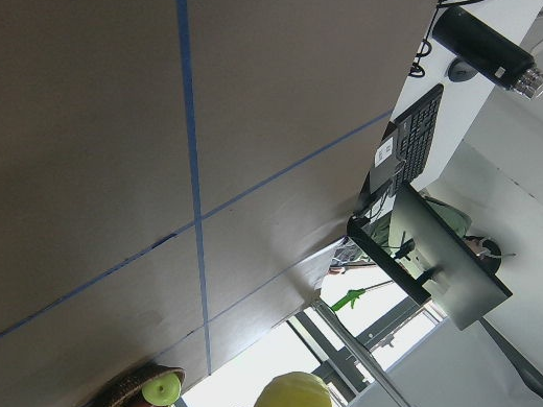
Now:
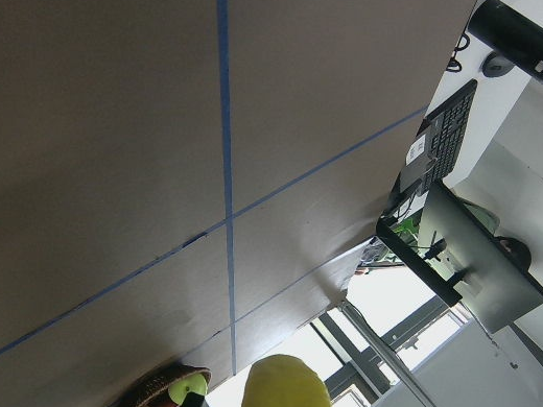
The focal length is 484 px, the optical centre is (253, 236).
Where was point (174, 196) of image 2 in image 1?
[142, 198]
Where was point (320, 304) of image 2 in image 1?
[294, 303]
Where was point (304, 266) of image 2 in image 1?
[276, 266]
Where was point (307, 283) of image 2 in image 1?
[280, 282]
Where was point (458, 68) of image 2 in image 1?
[422, 73]
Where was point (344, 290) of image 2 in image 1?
[317, 289]
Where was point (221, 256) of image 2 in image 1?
[192, 256]
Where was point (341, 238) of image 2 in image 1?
[313, 238]
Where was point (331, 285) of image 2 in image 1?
[304, 284]
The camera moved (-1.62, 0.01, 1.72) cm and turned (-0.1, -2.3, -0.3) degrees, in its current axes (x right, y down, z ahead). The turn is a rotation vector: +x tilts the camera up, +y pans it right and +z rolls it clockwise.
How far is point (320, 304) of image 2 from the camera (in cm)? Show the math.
Match in image 1: (294, 303)
Lens distortion: small
With the camera's turn undone = (294, 303) rotated by (0.1, 2.3, 0.3) degrees = (313, 303)
Disparity in x = 313 - 320 = -7 px, too small to triangulate
Depth ≈ 133.0 cm
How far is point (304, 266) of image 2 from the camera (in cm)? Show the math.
Match in image 1: (276, 266)
Lens distortion: small
With the camera's turn undone = (276, 266) rotated by (0.1, 2.3, 0.3) degrees = (295, 265)
Disparity in x = 295 - 304 = -9 px, too small to triangulate
Depth ≈ 100.9 cm
